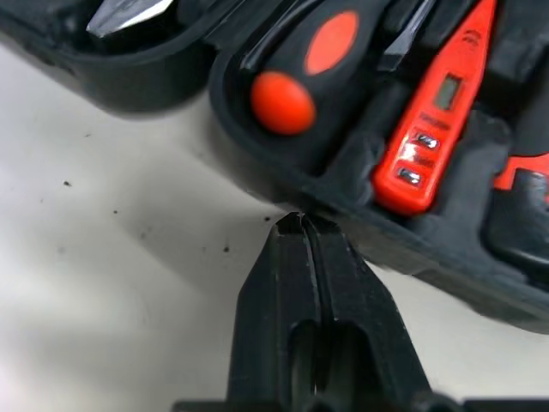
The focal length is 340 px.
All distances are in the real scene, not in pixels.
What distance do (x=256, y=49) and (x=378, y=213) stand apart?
0.199 ft

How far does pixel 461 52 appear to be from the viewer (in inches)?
4.38

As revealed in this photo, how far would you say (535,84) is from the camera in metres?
0.11

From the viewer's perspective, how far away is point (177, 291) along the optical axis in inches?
3.76

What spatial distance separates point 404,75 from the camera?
0.11 m

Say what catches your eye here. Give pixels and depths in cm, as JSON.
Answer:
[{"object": "pen", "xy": [429, 121], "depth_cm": 9.9}]

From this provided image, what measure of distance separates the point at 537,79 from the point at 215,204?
115 millimetres

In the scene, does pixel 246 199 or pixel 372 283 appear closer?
pixel 372 283

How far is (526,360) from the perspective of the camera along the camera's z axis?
0.304 feet

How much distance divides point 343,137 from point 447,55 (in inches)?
1.80

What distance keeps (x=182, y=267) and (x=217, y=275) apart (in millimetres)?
11

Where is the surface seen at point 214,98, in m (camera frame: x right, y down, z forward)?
(-0.016, -0.029, 0.091)

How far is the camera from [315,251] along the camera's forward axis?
3.10 inches

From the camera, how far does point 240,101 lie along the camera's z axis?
100 millimetres

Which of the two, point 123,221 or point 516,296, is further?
point 123,221

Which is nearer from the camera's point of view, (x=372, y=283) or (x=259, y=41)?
(x=372, y=283)

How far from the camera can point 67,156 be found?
0.11m

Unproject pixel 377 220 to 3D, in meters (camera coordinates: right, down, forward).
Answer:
(0.025, 0.003, 0.083)
